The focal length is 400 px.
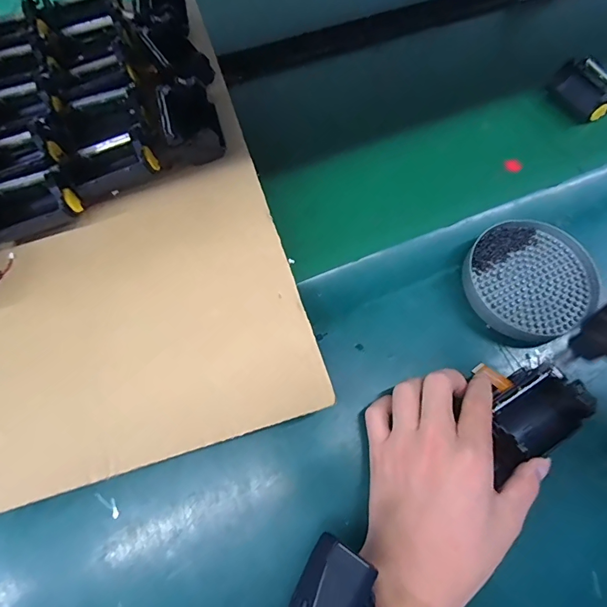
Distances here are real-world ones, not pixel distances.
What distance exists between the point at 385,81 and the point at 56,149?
373mm

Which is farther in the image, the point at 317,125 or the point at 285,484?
the point at 317,125

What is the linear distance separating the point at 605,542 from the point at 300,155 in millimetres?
453

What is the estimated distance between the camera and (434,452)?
26.9cm

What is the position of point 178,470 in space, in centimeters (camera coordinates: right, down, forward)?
(-9.7, 12.9, 30.9)

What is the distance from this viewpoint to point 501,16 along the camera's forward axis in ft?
1.880

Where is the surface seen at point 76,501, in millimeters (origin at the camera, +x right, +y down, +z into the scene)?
(-170, 148, 299)

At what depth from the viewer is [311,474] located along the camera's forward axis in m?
0.313

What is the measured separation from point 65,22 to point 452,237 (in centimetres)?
44.8

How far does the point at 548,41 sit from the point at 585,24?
0.059 m

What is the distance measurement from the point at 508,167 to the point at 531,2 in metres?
0.323

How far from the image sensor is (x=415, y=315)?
364mm

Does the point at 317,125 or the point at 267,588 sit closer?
the point at 267,588

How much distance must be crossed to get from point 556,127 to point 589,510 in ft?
1.324

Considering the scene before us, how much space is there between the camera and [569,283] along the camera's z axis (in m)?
0.366

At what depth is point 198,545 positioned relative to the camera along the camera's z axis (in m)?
0.294

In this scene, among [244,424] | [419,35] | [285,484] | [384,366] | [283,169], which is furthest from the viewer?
[419,35]

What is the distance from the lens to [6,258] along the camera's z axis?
0.327 m

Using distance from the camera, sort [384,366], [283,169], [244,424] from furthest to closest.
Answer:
[283,169]
[384,366]
[244,424]

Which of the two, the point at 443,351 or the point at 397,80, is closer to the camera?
the point at 443,351

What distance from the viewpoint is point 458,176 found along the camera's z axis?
1.501 feet

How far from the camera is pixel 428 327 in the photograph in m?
0.362

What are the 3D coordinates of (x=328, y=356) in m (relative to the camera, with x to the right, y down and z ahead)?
(0.022, 0.046, 0.345)
